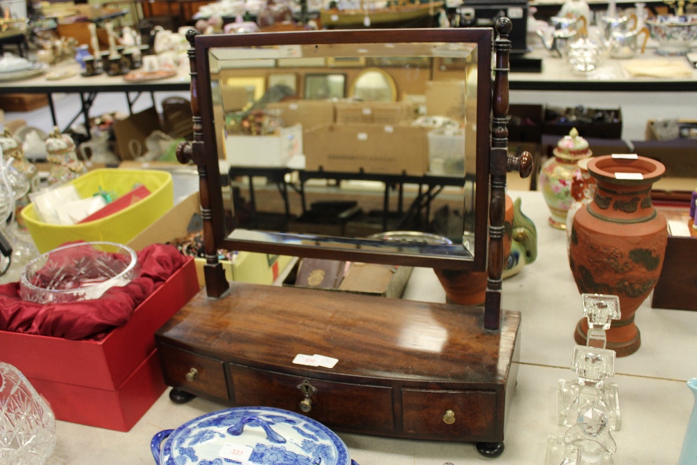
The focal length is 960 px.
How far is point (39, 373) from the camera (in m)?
1.551
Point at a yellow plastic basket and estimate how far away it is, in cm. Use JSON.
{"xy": [111, 222], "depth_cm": 185.0}
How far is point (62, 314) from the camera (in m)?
1.505
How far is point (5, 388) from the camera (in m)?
1.422
